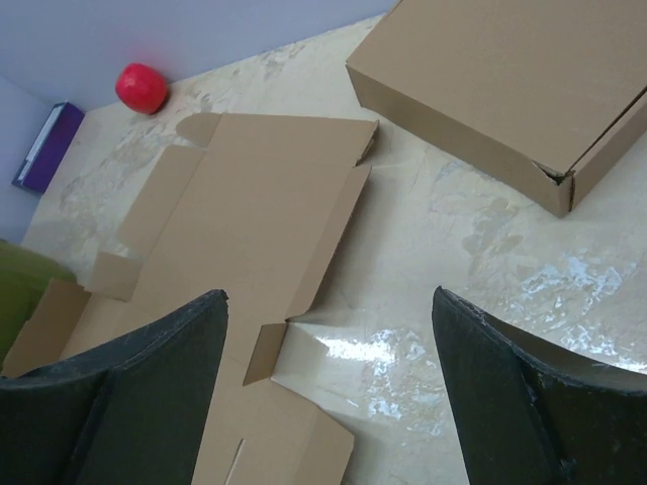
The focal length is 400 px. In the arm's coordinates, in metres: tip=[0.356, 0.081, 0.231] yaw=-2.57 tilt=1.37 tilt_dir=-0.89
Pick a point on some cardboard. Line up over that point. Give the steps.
Cardboard: pixel (527, 88)
Going straight down, the gripper lands at: (452, 377)
Gap right in the picture ≈ 0.101 m
Gap up in the picture ≈ 0.204 m
Picture right, in the arm's axes = (cos(yaw), sin(yaw)) = (cos(-2.57), sin(-2.57)) = (-0.841, -0.541)
Picture up, in the arm's axes = (-sin(yaw), cos(yaw)) = (0.541, -0.841)
Move = gap right × picture right + gap up × picture up = 0.101 × (-0.841, -0.541) + 0.204 × (0.541, -0.841) = (0.025, -0.226) m
Target = tip + move = (0.356, 0.081) + (0.025, -0.226) = (0.381, -0.145) m
Length of the move = √(0.025² + (-0.226)²) = 0.227 m
Lined up before moving (within 0.02 m)? 0.227 ≥ 0.02, so no
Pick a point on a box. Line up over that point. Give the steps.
Box: pixel (244, 214)
Going straight down, the gripper lands at: (452, 377)
Gap right in the picture ≈ -0.224 m
Gap up in the picture ≈ 0.207 m
Picture right, in the arm's axes = (cos(yaw), sin(yaw)) = (cos(-2.57), sin(-2.57)) = (-0.841, -0.541)
Picture up, in the arm's axes = (-sin(yaw), cos(yaw)) = (0.541, -0.841)
Move = gap right × picture right + gap up × picture up = -0.224 × (-0.841, -0.541) + 0.207 × (0.541, -0.841) = (0.300, -0.053) m
Target = tip + move = (0.356, 0.081) + (0.300, -0.053) = (0.656, 0.028) m
Length of the move = √(0.300² + (-0.053)²) = 0.305 m
Lined up before moving (within 0.02 m)? 0.305 ≥ 0.02, so no
